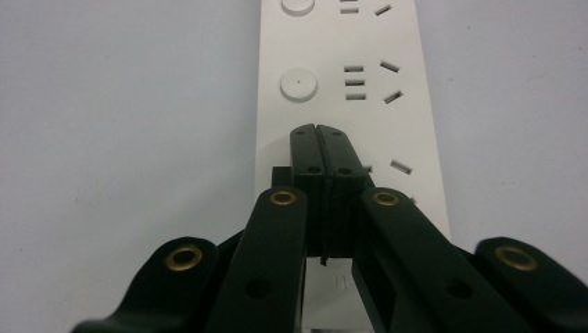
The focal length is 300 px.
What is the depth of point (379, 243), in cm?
6.4
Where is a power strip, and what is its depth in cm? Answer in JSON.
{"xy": [332, 42], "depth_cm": 13.1}
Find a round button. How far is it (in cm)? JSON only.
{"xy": [300, 83], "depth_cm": 12.4}
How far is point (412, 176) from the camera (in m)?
0.111
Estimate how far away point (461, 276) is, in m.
0.051
